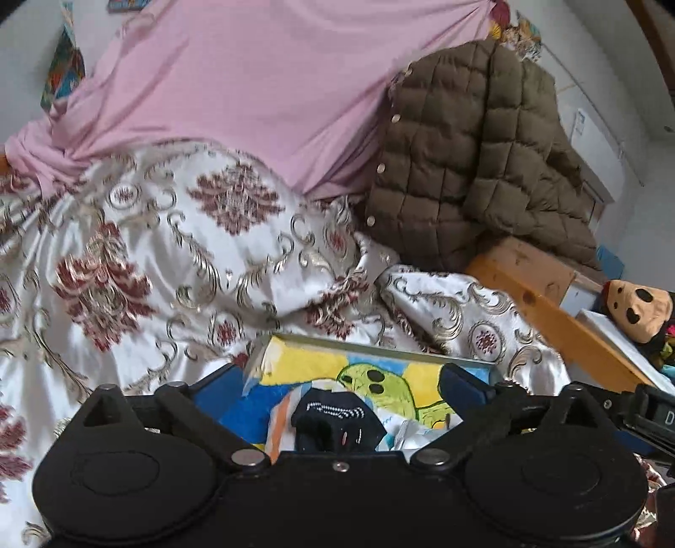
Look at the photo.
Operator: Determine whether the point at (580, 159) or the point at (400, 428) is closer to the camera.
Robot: the point at (400, 428)
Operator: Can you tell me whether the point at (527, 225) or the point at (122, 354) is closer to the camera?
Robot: the point at (122, 354)
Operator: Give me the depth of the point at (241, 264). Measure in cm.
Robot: 45.4 cm
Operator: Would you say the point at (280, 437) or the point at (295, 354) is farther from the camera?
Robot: the point at (295, 354)
